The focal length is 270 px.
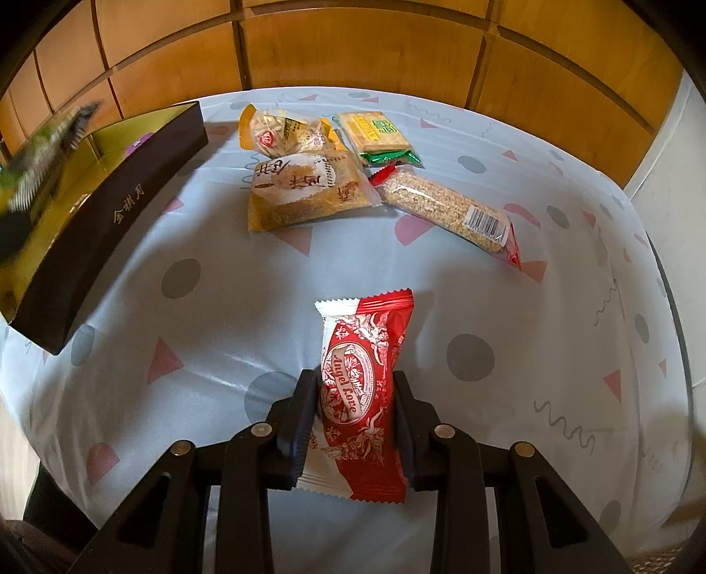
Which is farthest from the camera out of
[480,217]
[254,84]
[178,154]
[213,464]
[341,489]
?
[254,84]

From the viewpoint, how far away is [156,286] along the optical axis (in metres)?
0.148

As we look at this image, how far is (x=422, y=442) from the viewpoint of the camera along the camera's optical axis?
0.245 feet

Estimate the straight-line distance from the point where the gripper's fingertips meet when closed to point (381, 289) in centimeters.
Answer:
5.4

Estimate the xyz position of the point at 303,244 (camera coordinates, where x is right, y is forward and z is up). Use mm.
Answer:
(-30, 166, 39)

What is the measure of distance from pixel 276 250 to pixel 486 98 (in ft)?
1.381

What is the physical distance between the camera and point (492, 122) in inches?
11.78

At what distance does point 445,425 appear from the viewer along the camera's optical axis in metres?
0.079

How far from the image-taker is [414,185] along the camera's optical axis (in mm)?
168

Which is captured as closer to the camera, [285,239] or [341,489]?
[341,489]

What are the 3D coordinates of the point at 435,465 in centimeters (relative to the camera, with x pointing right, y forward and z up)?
(2.5, 6.7, -4.6)

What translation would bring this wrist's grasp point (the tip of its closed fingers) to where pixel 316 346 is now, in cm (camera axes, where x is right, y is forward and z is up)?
(-1.8, 0.5, 1.7)

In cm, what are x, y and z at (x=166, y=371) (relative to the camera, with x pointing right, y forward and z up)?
(-10.1, 12.2, -3.5)

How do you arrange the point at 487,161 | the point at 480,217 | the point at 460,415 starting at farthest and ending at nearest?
the point at 487,161
the point at 480,217
the point at 460,415

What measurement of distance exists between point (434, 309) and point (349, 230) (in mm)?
74

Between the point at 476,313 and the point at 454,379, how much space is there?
1.70 inches

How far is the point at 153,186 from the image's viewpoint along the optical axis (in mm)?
186

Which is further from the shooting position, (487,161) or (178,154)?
(487,161)

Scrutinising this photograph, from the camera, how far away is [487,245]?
15.9cm

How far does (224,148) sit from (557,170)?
412mm

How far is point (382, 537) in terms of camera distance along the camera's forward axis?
8.9 centimetres

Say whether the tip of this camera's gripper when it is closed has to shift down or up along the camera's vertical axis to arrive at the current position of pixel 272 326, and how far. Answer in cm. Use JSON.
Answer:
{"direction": "up", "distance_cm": 2.6}

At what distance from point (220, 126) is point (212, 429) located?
33.6 cm

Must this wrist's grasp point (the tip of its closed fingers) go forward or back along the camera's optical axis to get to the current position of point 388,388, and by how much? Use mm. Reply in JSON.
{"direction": "back", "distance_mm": 26}

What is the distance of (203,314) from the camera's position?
5.51 inches

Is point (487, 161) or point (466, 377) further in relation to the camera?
point (487, 161)

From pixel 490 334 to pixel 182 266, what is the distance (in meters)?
0.197
